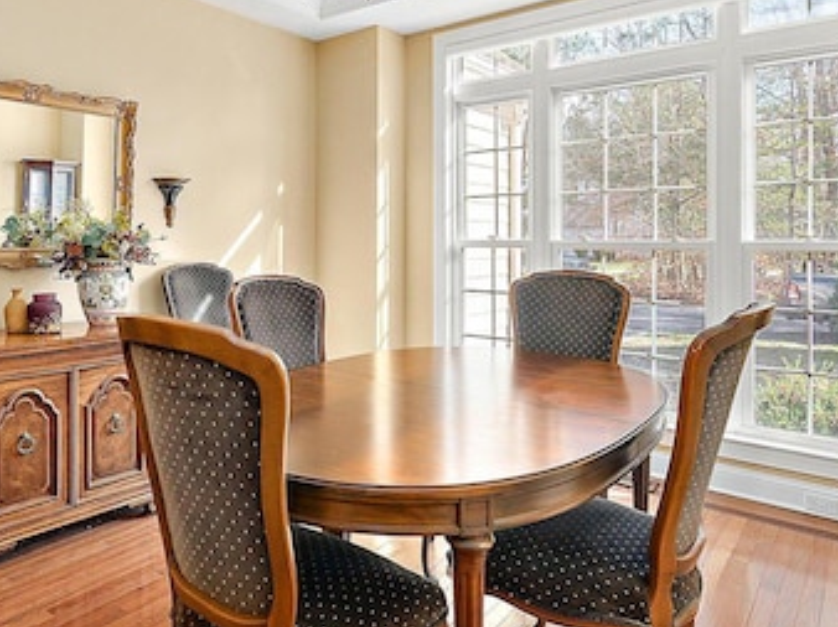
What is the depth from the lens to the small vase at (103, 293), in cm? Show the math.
Opposite edges: (104, 259), (104, 328)
Actual size across the line of sight ≈ 31.4 cm
Size in pixels = 328 - 259 = 69 px
Focal length ≈ 700 px
Depth = focal length * actual size / size in pixels = 700 * 31.4 / 69 = 318.6 cm
